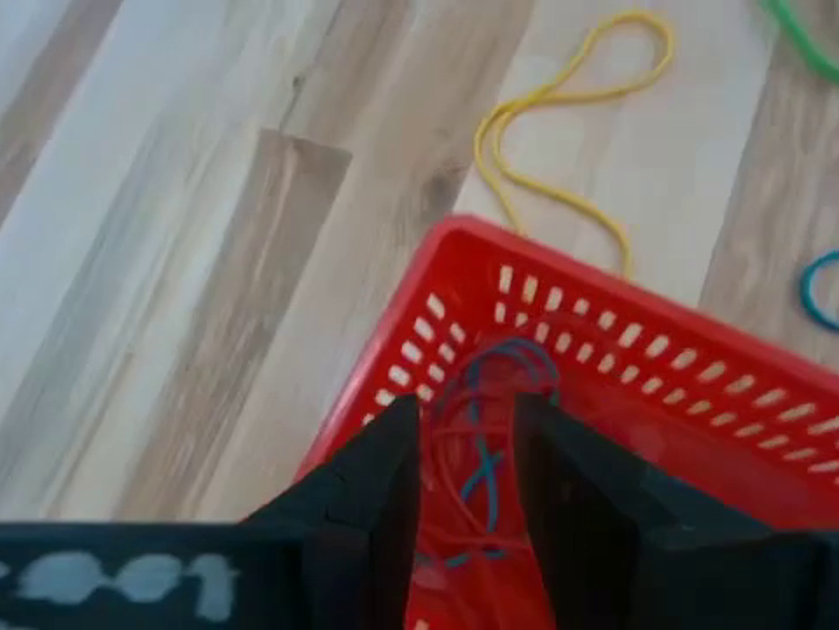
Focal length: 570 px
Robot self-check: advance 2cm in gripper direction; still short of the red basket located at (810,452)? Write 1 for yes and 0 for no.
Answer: 1
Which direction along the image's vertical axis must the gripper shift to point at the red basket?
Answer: Should be down.
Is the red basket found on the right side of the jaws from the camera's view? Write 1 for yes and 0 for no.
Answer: 1
